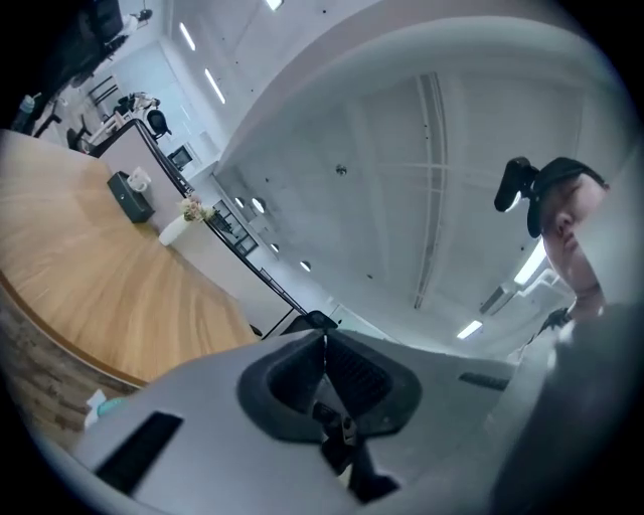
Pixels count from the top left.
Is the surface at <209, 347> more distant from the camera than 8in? yes
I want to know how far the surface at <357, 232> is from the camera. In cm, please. Its depth is about 356.4cm.
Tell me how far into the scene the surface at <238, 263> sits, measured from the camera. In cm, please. I'd say 92.2cm.
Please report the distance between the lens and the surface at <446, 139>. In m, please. Estimated at 1.192m.
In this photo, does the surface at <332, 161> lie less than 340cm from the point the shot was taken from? yes
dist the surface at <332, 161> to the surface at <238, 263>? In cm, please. Roughly 257.2cm.
